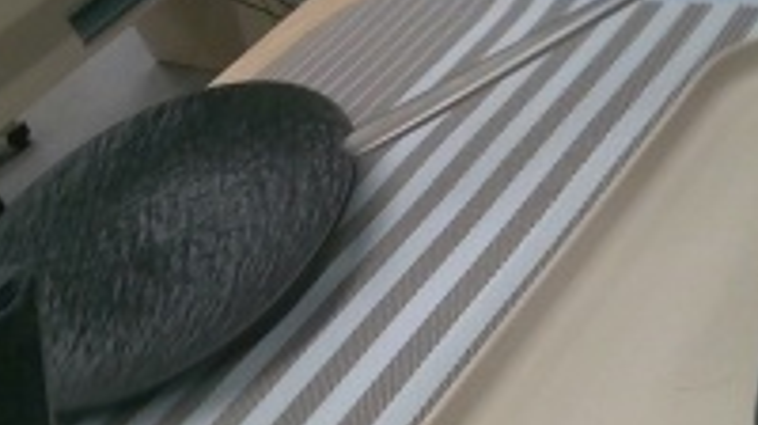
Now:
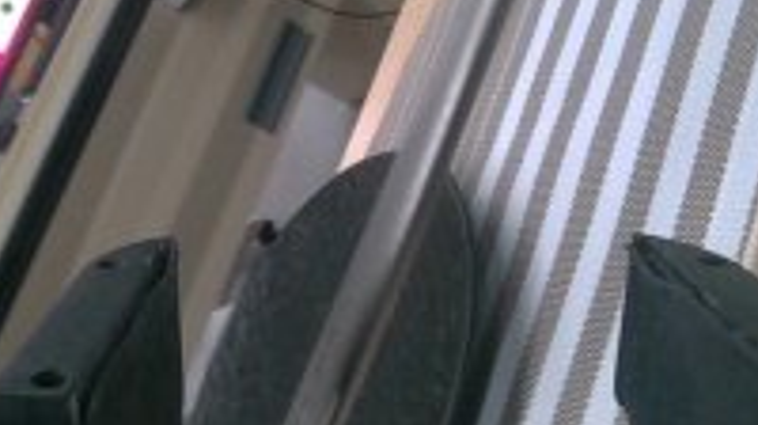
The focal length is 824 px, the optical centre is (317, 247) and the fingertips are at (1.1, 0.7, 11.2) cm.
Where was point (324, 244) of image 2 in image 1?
[193, 131]
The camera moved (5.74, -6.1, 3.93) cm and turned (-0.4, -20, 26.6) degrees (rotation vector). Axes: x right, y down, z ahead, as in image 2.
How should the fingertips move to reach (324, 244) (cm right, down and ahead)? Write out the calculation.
In image 1: (193, 131)
Lens distortion: small
Without the rotation = (193, 131) rotated by (0.4, 20, -26.6) degrees = (433, 127)
Disparity in y = 127 − 244 = -117 px
Pixels from centre = 127 − 247 = -120 px
Depth = (focal length × move down − pixels from centre × move ahead) / disparity = (824 × (-6.1) − (-120) × 3.93) / (-117) = (-5026.4 − (-471.6)) / (-117) = -4554.8 / (-117) = 38.9 cm
Right of the camera = (x − centre x) × depth / focal length = (324 − 317) × 38.9 / 824 = 0.3 cm
Down from the camera = (y − centre y) × depth / focal length = (244 − 247) × 38.9 / 824 = -0.1 cm
Offset = (right, down, depth) − fingertips = (0.3, -0.1, 38.9) − (1.1, 0.7, 11.2) = (-0.8, -0.8, 27.7) cm
Is that point where the fingertips would close? no
